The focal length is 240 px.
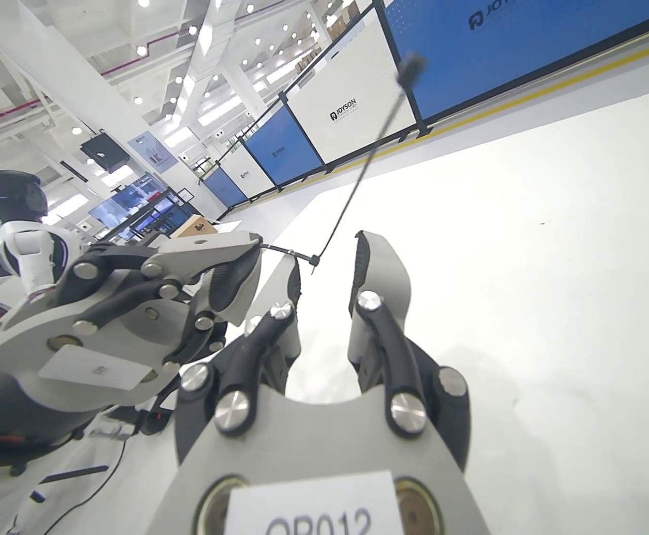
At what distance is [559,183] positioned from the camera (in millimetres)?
255

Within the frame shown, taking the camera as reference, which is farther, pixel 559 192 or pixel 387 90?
pixel 387 90

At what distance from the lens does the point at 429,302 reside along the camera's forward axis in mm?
241

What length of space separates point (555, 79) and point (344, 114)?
5.575 ft

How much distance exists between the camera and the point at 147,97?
449.3 centimetres

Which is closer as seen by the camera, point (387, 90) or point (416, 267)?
point (416, 267)

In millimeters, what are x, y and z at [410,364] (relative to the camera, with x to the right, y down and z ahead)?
(24, 32, 66)

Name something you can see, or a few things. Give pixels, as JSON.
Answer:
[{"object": "thin black plastic zip tie", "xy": [349, 203]}]

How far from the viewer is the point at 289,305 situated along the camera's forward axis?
0.090 m

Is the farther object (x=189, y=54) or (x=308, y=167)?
(x=189, y=54)

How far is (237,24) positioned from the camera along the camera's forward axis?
174.49 inches

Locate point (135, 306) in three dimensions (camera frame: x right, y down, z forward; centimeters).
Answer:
(-9.0, 2.5, 10.4)

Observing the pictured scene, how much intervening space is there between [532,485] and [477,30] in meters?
2.394

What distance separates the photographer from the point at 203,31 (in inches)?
165.31

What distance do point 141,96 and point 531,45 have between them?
19.791 feet

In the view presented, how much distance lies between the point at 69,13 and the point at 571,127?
5.338 m

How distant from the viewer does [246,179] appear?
418.5 centimetres

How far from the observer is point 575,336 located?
159 millimetres
